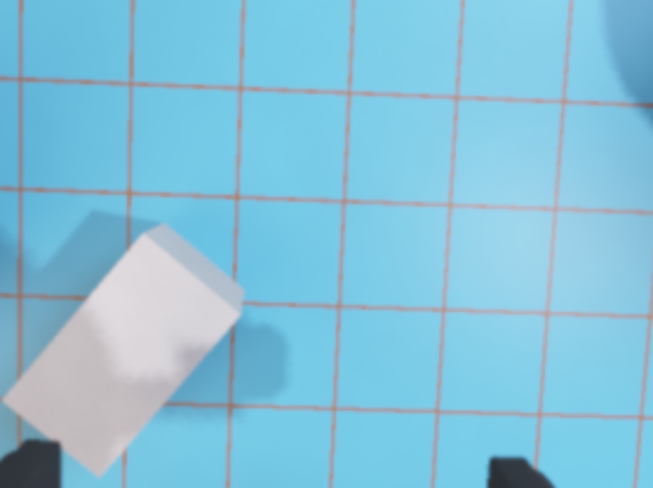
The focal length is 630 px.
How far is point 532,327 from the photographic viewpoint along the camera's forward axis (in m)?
0.202

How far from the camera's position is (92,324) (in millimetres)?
155

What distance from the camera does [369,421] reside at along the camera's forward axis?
0.658ft

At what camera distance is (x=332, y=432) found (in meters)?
0.200

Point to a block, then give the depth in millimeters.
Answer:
(128, 348), 156 millimeters

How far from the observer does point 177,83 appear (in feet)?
0.599
